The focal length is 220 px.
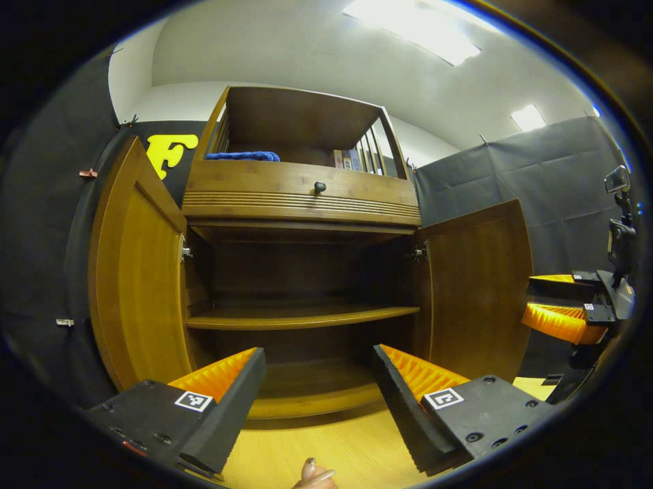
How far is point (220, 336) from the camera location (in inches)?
26.51

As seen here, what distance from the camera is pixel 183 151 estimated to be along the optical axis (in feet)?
2.554

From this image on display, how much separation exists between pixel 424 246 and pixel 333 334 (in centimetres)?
55.3

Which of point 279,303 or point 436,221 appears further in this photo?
point 436,221

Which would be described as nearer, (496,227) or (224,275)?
(496,227)

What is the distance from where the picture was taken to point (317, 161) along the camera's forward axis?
2.911 ft

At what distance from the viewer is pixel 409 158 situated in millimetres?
1844

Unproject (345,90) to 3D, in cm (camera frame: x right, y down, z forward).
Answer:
(23.4, -185.0, 174.9)

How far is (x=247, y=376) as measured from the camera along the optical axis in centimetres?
9.8

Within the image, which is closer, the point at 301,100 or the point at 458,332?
the point at 458,332

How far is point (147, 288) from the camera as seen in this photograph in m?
0.178

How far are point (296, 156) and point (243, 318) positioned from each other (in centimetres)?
76.9

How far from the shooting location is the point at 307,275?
2.569 feet

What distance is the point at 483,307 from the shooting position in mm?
329

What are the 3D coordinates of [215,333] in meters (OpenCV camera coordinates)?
(-0.399, 0.371, 0.657)

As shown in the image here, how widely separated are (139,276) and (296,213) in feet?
1.063

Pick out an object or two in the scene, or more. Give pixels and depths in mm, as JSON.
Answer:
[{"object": "wooden shoe cabinet", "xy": [303, 204], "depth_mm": 446}, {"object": "blue cloth", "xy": [241, 155], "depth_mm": 466}]

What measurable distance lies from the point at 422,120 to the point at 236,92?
7.897 feet
